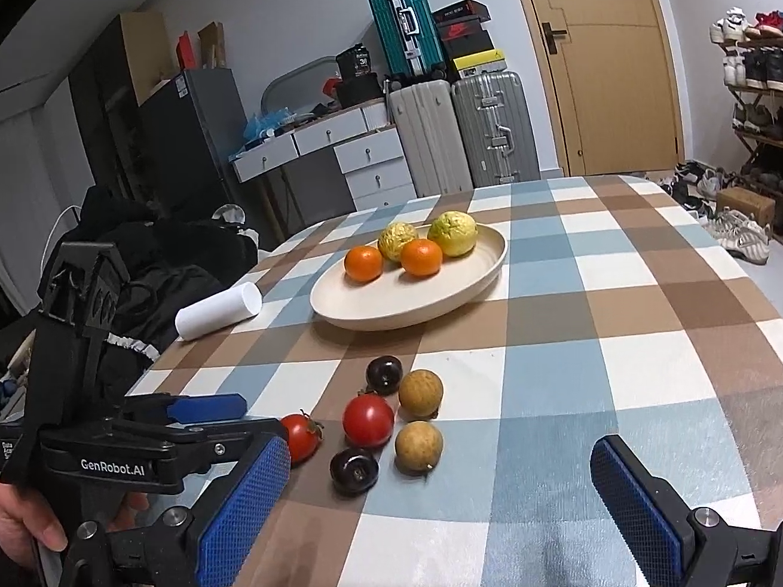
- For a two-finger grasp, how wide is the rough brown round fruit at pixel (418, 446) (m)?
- 0.024 m
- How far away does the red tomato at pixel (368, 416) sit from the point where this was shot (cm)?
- 19.5 cm
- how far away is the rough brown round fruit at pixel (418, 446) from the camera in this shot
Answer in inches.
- 6.9 in
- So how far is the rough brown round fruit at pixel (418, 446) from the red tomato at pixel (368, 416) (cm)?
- 3.6 cm
